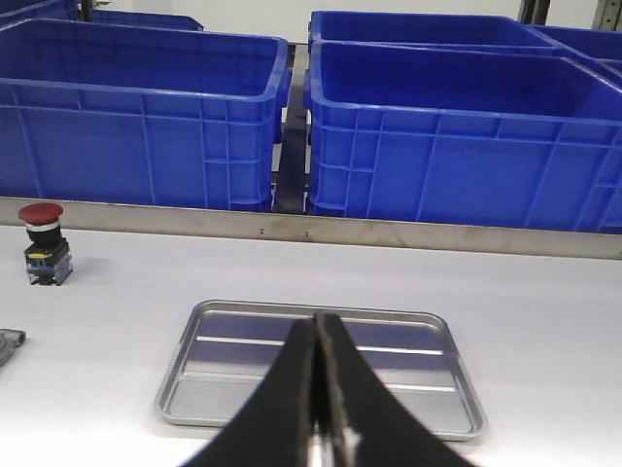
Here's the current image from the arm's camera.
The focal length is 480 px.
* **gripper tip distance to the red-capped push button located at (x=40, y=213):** 43 centimetres
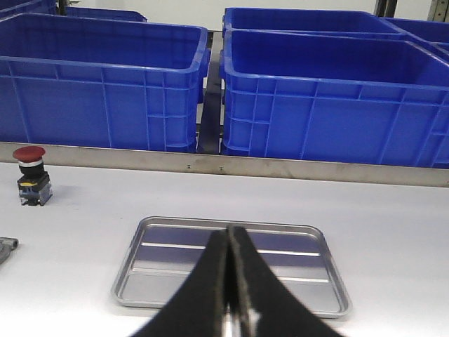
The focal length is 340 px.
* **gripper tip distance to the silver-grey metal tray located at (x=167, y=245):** 32 centimetres
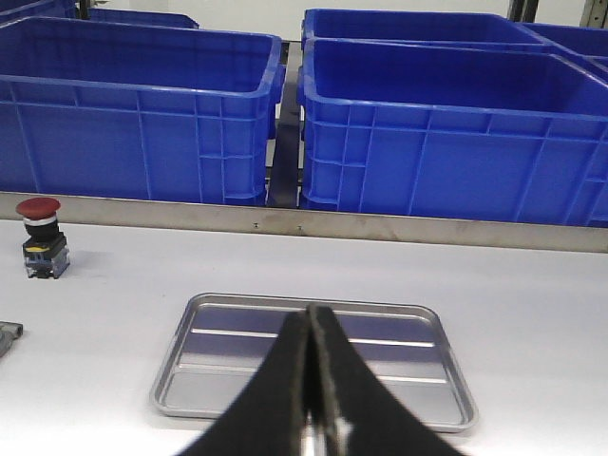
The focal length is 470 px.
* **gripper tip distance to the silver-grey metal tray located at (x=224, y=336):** 31 centimetres
